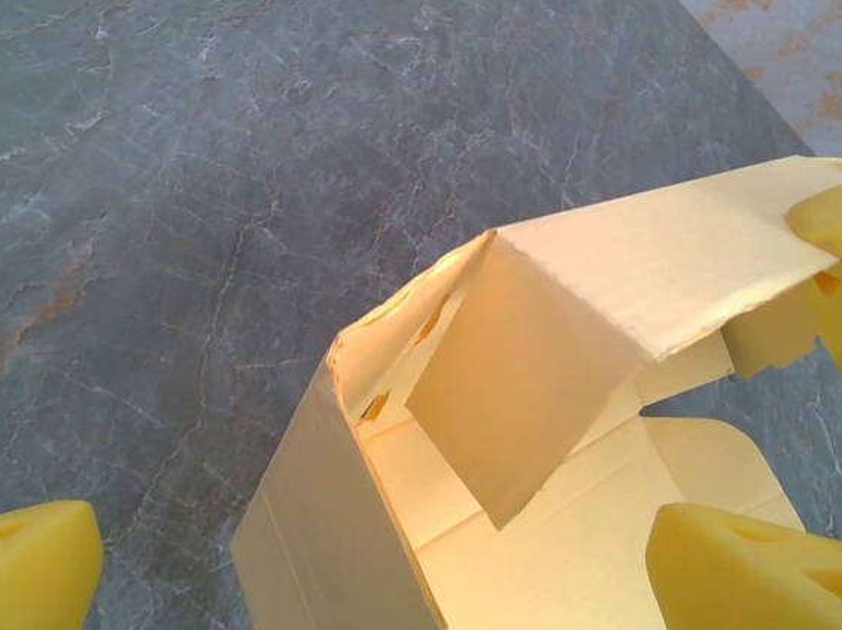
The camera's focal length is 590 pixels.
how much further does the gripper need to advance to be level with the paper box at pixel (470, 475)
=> 2.4 cm
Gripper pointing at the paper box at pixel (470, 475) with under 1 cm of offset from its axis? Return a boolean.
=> false
